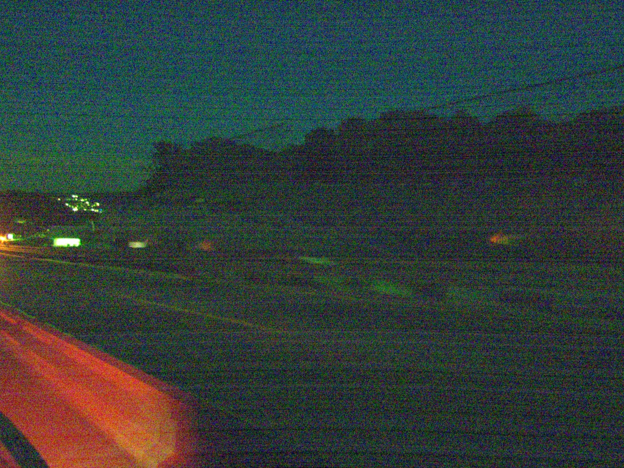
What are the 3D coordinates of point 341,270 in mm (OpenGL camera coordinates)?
(775, -909, -10110)

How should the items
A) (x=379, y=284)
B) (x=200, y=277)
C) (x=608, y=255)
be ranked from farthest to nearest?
1. (x=608, y=255)
2. (x=200, y=277)
3. (x=379, y=284)

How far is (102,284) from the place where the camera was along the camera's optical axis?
13.3 metres

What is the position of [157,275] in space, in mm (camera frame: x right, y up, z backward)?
(-6453, -1695, -16288)

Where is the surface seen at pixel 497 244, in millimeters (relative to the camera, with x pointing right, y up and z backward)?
(26485, -1497, -55629)

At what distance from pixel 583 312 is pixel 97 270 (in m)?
19.8

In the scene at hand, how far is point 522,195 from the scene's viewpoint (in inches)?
2717

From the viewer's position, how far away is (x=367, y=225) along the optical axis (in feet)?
248

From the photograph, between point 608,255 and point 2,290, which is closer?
point 2,290

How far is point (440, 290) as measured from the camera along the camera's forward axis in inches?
370

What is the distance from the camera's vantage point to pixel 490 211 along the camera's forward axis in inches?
2542

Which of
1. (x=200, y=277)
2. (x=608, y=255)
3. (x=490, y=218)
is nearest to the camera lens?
(x=200, y=277)

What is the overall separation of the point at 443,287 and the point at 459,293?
48 centimetres

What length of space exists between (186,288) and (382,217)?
6734 cm

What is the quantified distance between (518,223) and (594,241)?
1025cm

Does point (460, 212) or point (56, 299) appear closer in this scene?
point (56, 299)

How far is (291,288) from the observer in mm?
11030

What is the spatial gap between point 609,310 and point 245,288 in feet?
28.7

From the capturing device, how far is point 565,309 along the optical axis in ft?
22.9

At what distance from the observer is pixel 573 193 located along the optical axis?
2485 inches

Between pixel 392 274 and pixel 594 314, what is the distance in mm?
3899

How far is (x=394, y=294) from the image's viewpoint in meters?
9.14
